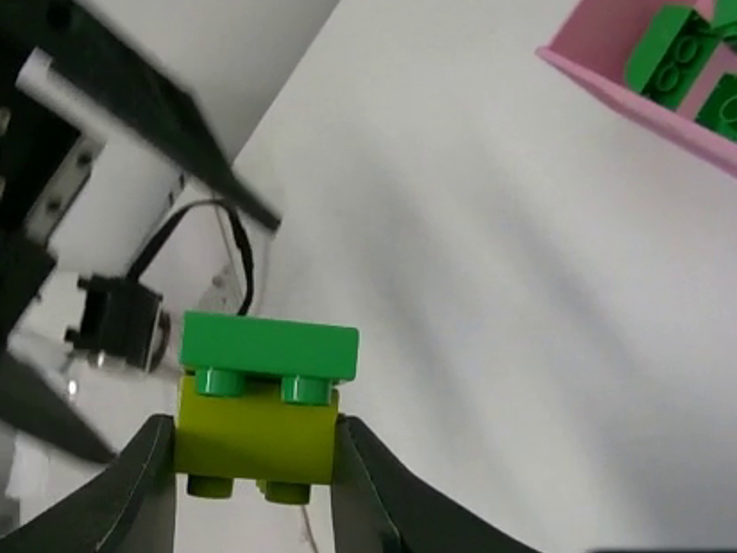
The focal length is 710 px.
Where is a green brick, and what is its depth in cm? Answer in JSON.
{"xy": [678, 42], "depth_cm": 36.0}
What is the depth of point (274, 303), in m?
0.67
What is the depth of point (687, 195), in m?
0.36
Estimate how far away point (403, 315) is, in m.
0.52
